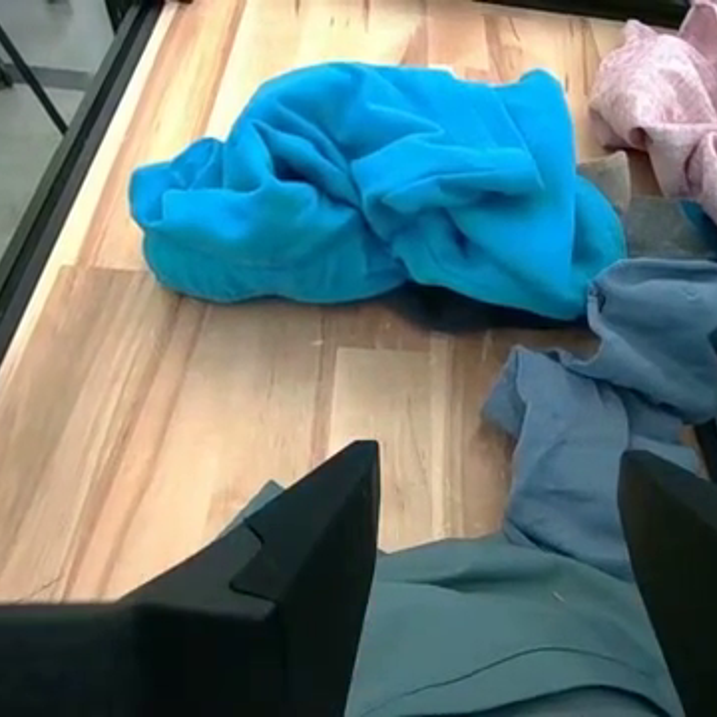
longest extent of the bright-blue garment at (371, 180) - 7.9 in.
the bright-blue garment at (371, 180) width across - 4.2 in.
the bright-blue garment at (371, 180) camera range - 10.4 in.
